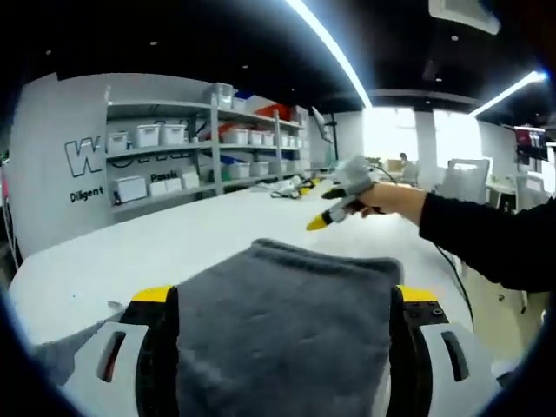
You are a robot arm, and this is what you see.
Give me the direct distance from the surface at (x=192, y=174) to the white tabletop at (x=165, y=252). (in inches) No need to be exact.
About 88in

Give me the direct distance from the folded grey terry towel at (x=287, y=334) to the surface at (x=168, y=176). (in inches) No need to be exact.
About 110in

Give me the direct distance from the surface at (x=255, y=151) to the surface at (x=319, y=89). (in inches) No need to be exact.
About 87in

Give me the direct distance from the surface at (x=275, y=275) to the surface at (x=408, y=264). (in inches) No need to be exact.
About 10in

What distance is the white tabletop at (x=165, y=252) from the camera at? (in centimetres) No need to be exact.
About 40cm

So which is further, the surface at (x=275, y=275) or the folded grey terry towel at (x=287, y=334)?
The surface at (x=275, y=275)

